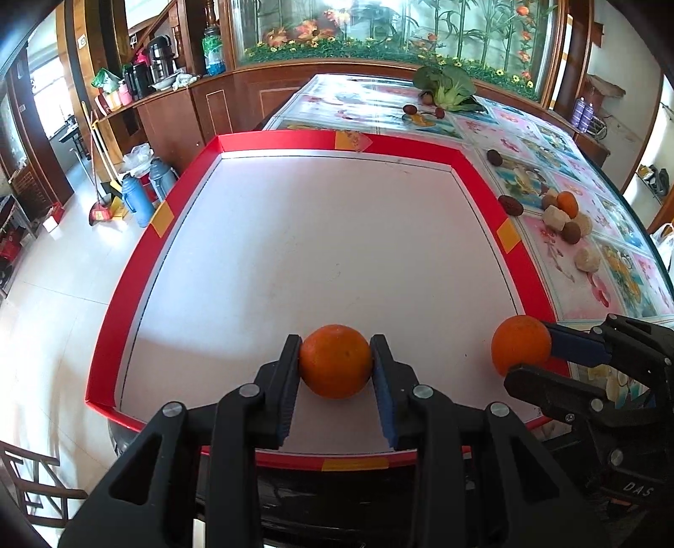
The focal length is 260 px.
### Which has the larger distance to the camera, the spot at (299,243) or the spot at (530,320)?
The spot at (299,243)

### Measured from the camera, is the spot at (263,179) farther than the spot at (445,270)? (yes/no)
Yes

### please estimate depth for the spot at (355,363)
3.9 inches

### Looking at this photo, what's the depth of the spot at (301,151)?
9.4 inches

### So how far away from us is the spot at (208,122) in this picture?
43.8 inches

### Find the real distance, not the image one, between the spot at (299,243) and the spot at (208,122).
55.9 inches

